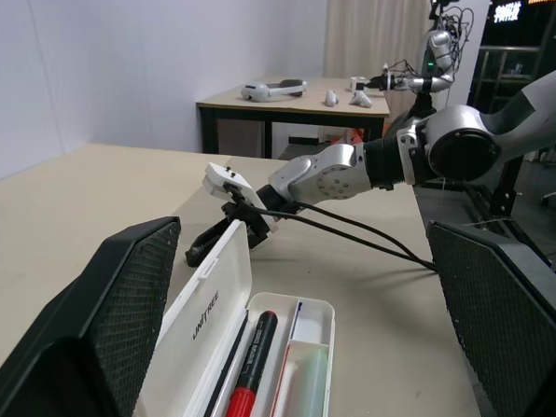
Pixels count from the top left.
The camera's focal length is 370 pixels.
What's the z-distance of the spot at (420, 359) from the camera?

Somewhere near 33 centimeters.

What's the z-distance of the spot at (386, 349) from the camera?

Somewhere near 34 centimeters.

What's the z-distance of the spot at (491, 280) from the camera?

Somewhere near 7 centimeters.

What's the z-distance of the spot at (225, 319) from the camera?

Somewhere near 32 centimeters.

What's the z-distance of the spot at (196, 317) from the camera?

Somewhere near 26 centimeters.

